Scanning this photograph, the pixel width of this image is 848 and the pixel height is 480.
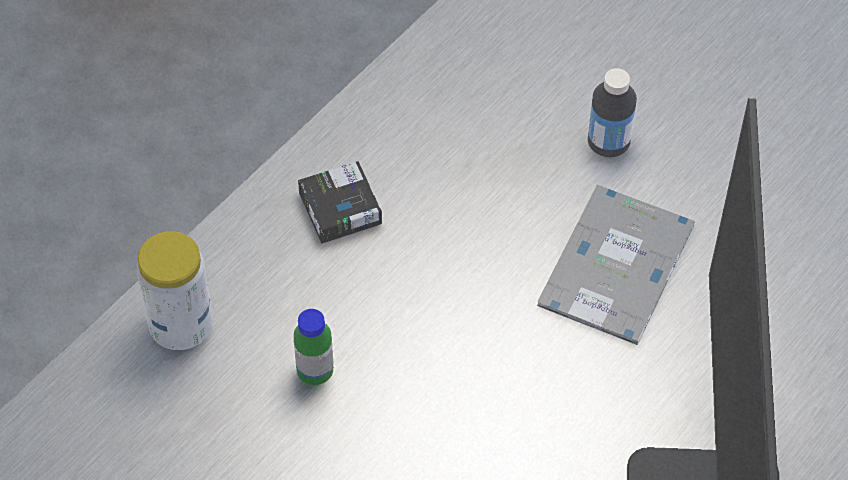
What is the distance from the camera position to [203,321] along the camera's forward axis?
7.623 ft

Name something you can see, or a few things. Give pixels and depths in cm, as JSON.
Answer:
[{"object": "bottle", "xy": [313, 348], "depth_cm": 226.2}]

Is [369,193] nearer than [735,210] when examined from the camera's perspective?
No

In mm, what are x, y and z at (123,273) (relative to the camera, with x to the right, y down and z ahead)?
(-490, 55, 3296)

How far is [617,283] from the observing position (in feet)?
7.86

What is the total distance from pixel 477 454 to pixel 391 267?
270mm

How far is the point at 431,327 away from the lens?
237.1cm

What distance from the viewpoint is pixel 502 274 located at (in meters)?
2.41

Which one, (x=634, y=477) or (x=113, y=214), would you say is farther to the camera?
(x=113, y=214)

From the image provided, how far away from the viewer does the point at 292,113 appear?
348.0 centimetres

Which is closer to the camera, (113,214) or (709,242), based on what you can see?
(709,242)

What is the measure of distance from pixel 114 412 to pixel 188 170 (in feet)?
3.77

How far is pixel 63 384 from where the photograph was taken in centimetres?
232.6

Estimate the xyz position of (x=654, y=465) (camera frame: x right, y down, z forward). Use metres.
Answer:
(0.258, 0.252, 2.260)

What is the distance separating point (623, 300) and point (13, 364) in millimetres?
1211

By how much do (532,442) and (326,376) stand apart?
248 millimetres

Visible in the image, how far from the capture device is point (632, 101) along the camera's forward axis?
2442 millimetres

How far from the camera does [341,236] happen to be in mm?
2439
